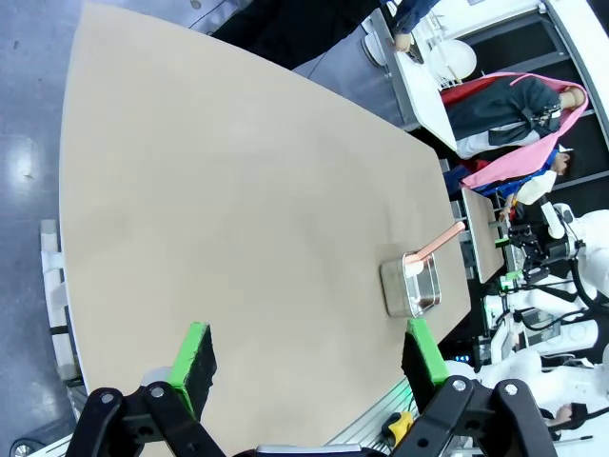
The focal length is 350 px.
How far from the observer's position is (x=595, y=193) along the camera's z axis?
3468 millimetres

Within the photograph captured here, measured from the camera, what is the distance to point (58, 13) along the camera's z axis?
983 millimetres

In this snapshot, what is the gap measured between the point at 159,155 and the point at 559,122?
6.786 ft

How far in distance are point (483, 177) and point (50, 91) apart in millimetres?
2270

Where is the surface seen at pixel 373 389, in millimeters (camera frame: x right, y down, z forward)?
(119, 267, 544)

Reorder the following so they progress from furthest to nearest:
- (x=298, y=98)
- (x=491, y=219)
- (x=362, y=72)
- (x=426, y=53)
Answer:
1. (x=362, y=72)
2. (x=491, y=219)
3. (x=426, y=53)
4. (x=298, y=98)

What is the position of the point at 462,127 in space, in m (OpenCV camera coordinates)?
(0.953, -0.639, 1.856)

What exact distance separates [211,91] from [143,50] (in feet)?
0.353

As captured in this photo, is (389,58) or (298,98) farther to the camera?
(389,58)

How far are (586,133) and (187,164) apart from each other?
5240 mm

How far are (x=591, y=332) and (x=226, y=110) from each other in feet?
15.692

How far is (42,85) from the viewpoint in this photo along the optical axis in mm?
942

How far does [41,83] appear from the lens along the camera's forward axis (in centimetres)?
93.8

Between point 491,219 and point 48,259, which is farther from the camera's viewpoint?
point 491,219

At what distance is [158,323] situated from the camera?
0.986 feet

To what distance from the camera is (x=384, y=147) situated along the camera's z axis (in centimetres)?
80.9

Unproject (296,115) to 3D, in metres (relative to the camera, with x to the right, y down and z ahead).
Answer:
(-0.012, -0.195, 0.549)

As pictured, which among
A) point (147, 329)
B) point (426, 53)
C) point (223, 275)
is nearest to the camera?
point (147, 329)

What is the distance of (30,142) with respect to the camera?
0.902m

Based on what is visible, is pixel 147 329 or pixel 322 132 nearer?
pixel 147 329

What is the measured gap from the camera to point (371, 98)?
313.3 cm

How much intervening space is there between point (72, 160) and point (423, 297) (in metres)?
0.716

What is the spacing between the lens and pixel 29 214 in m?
0.876
